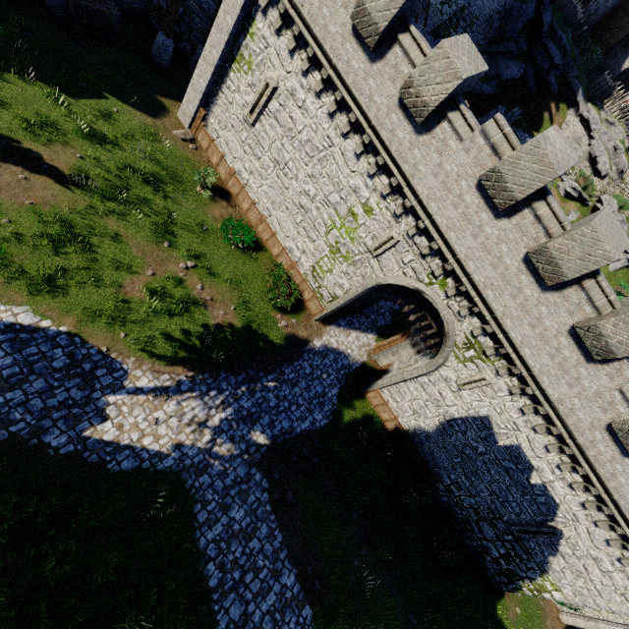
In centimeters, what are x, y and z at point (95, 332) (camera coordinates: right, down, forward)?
(-752, 63, 1082)

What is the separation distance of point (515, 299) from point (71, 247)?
16.3 metres

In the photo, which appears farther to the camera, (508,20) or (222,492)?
(508,20)

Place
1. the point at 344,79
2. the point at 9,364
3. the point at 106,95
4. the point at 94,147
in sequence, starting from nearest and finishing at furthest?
1. the point at 9,364
2. the point at 344,79
3. the point at 94,147
4. the point at 106,95

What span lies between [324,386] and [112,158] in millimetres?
14339

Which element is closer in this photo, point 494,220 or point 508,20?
point 494,220

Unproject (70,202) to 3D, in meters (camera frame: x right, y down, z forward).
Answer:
(-9.31, -4.25, 11.99)

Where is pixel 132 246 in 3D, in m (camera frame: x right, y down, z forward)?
(-7.46, -2.79, 12.87)

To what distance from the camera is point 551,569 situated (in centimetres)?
1595

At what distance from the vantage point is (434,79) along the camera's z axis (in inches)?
391

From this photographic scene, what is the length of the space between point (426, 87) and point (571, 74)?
37.9m

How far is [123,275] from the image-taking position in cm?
1217

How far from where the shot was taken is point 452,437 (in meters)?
16.1

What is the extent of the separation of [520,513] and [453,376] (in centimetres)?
800

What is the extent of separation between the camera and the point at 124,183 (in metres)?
13.7

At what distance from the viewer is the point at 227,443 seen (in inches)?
478

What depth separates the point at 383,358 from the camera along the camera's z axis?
19.7 meters

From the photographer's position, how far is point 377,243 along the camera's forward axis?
14047 millimetres

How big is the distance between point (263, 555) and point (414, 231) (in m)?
13.3

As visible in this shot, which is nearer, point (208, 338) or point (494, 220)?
point (494, 220)

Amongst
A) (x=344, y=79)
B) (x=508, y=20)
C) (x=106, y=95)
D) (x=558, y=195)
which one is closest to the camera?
(x=344, y=79)

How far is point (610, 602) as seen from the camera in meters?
14.9

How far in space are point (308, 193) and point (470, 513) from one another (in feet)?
63.3
